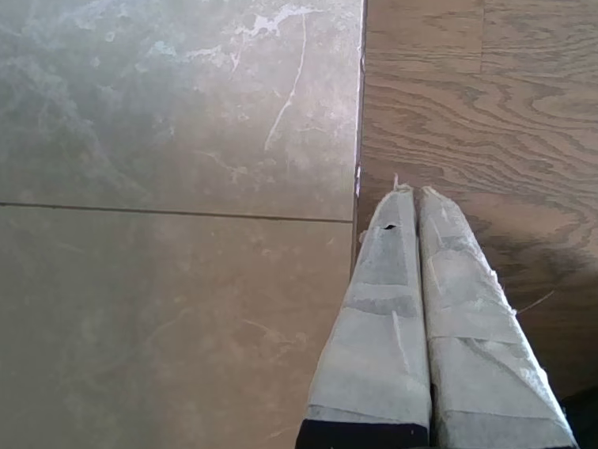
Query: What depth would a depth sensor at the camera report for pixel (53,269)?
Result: The camera is 64.5 centimetres from pixel (53,269).
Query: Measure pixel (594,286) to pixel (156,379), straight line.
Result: Just about 52.4 centimetres.
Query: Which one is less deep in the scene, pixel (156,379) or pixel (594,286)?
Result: Pixel (594,286) is closer to the camera.
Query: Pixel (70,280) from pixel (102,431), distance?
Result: ~18.9 centimetres
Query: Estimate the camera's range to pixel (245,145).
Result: Depth: 59.1 centimetres.
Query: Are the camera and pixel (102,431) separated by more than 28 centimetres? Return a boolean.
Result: true
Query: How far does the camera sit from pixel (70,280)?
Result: I'd say 64.1 centimetres.
